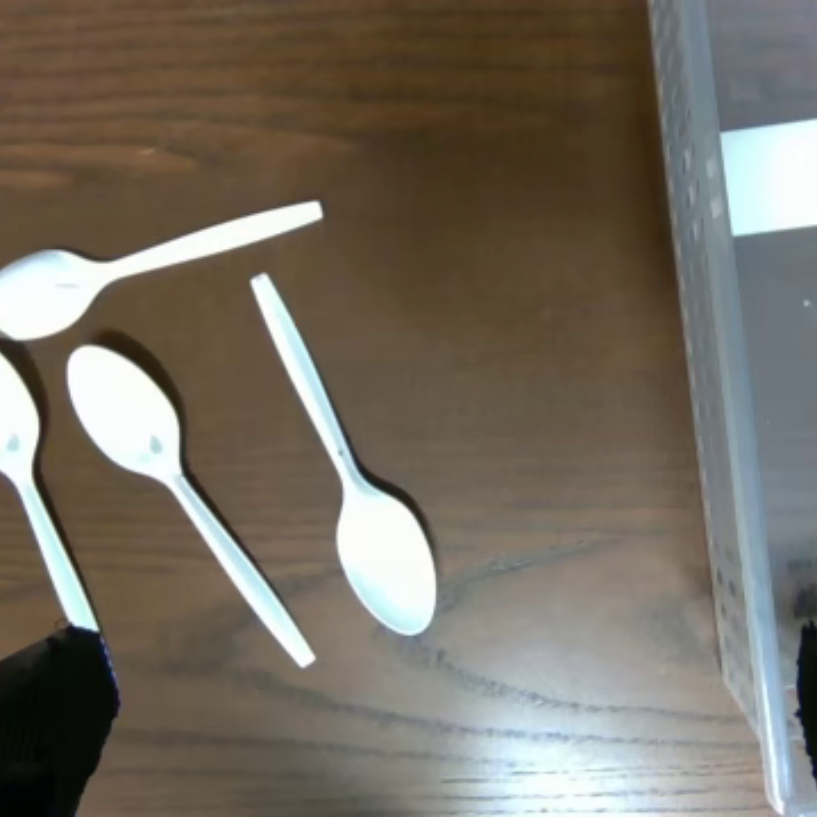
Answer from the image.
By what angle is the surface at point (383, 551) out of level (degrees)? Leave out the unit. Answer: 7
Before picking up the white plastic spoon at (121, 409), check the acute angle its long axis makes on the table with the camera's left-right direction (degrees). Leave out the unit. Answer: 47
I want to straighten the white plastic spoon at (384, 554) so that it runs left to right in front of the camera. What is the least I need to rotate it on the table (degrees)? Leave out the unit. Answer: 61
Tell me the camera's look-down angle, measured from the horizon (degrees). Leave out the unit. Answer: 83
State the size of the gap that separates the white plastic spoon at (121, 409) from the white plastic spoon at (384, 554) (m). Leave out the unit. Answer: 0.035
